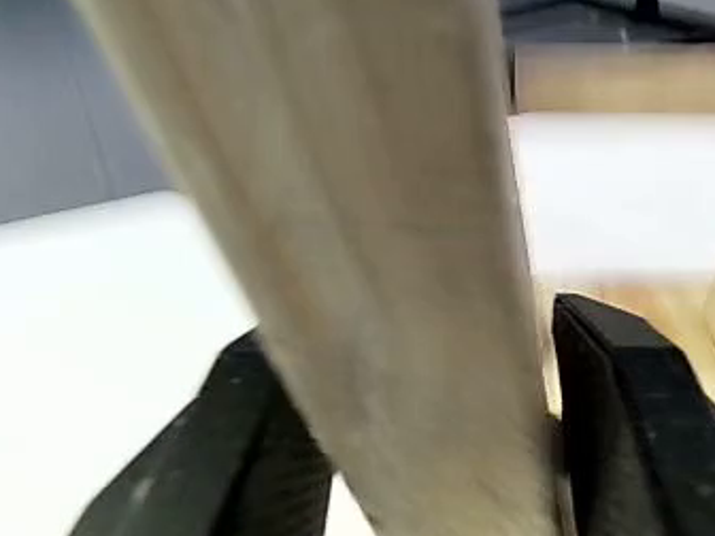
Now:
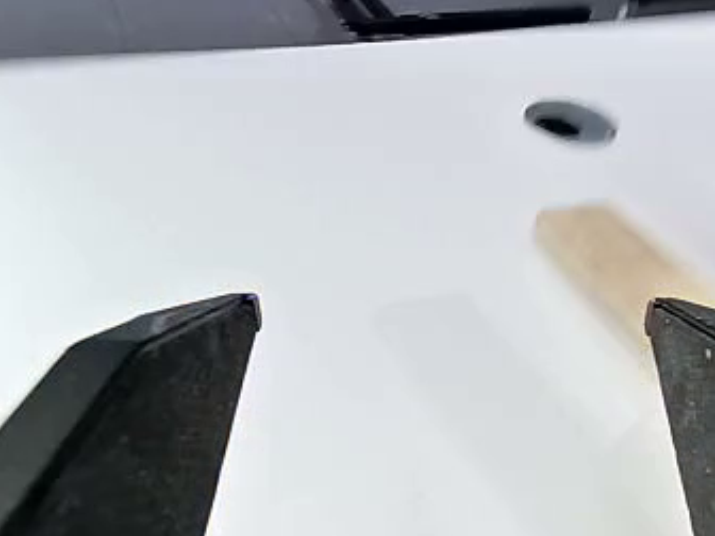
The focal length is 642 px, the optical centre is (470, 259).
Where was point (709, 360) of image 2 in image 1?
on the gripper
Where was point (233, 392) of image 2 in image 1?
on the gripper
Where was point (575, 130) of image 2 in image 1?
hidden
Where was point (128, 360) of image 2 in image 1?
on the gripper
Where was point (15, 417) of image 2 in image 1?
on the gripper
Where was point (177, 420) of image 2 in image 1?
on the gripper
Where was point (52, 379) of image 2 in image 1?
on the gripper
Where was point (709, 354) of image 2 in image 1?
on the gripper
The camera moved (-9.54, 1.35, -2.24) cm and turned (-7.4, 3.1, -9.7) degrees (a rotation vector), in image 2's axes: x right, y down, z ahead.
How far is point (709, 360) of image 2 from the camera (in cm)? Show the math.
Same point in image 1: it moves with the camera, so can't triangulate
Depth ≈ 8.0 cm
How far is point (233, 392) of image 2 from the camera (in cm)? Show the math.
Same point in image 1: it moves with the camera, so can't triangulate
Depth ≈ 9.5 cm
